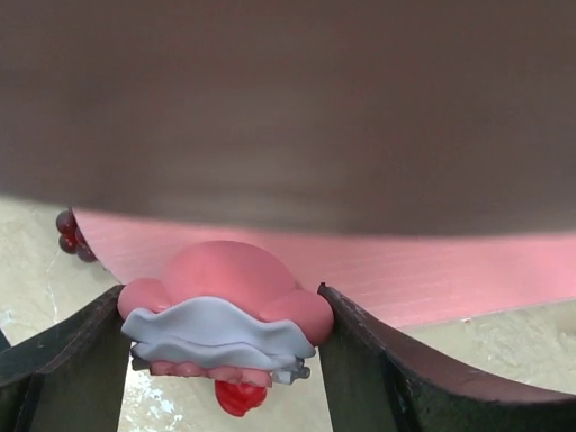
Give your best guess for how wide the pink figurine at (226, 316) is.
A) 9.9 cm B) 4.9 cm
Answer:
B) 4.9 cm
